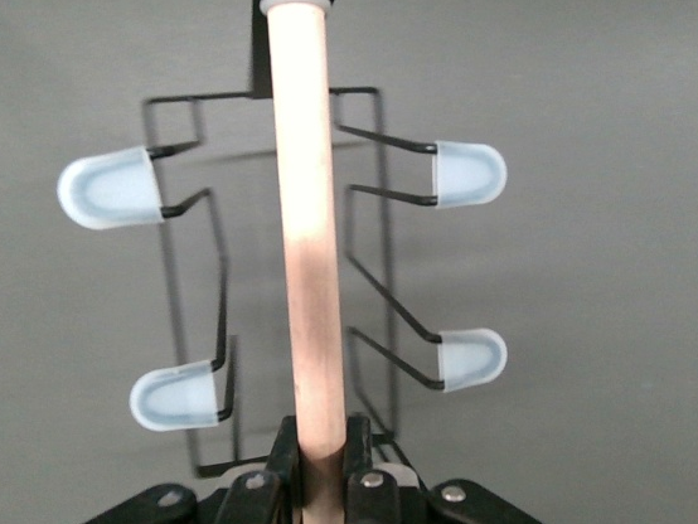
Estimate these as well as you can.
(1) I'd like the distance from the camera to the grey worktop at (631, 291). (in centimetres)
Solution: around 43.8 centimetres
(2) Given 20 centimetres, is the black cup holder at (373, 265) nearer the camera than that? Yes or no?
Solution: no
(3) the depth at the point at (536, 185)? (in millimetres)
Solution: around 419 millimetres
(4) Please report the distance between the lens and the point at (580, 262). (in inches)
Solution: around 17.0 inches
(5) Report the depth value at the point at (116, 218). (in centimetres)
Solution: around 14.0 centimetres
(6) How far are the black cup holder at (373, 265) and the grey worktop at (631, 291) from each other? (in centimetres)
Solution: around 24.0 centimetres
